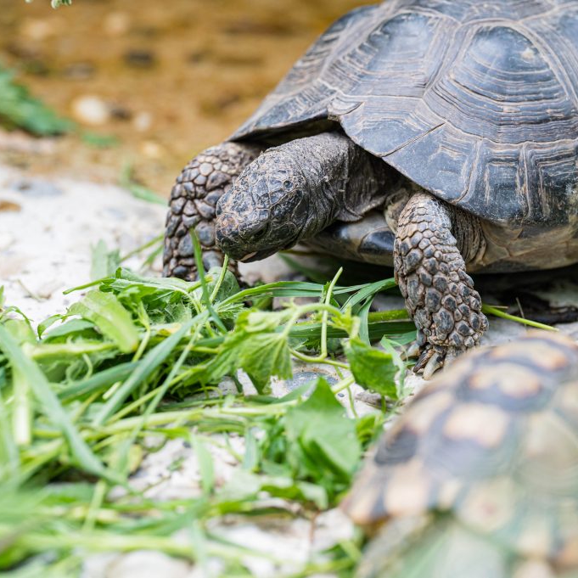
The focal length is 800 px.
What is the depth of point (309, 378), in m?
2.72
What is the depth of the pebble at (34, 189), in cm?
439.8
